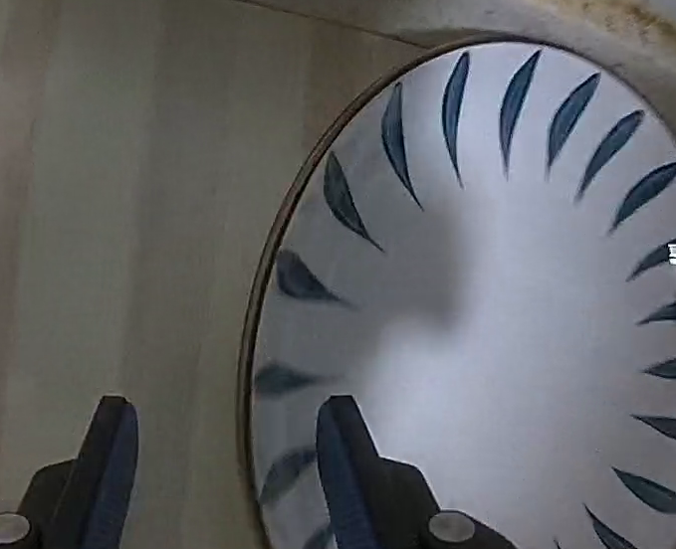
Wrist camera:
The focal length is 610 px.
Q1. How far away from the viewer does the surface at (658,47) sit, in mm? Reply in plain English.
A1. It's about 197 millimetres away.

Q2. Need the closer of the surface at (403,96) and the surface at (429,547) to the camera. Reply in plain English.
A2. Going with the surface at (429,547).

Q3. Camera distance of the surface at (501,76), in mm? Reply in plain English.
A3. Around 174 millimetres.

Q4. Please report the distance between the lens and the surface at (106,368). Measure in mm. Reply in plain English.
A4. I'd say 155 millimetres.

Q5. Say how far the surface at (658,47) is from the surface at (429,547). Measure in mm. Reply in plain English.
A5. Around 201 millimetres, point to point.

